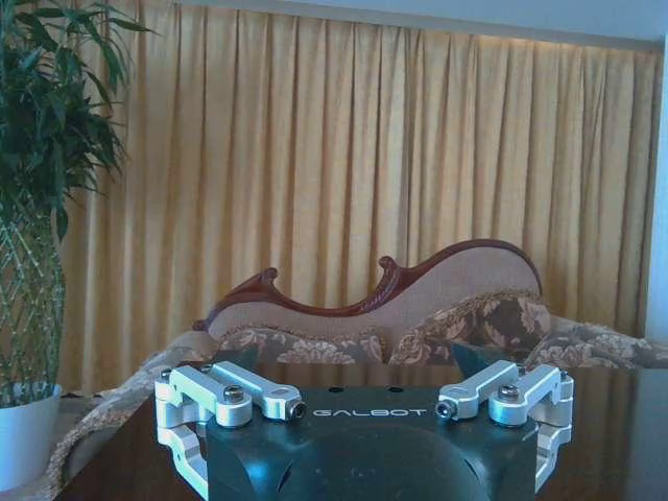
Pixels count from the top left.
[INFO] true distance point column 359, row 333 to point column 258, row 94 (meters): 1.52
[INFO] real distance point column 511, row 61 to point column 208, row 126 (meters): 1.93
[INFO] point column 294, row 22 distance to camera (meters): 2.40
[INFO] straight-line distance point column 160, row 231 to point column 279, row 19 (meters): 1.42
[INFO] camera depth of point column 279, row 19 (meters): 2.39
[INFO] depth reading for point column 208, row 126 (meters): 2.38
